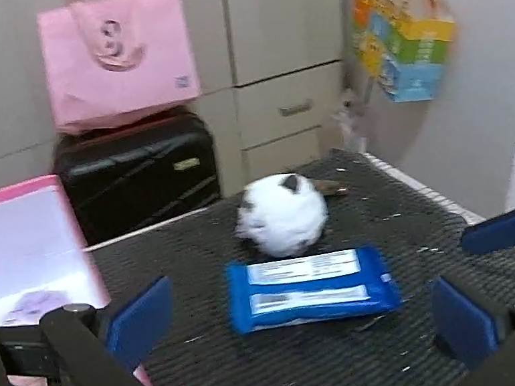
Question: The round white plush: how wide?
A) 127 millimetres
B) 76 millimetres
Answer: B) 76 millimetres

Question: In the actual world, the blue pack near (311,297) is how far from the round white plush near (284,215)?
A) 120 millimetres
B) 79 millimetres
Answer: B) 79 millimetres

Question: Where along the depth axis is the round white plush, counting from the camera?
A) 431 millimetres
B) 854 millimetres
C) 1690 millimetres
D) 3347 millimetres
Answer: A) 431 millimetres

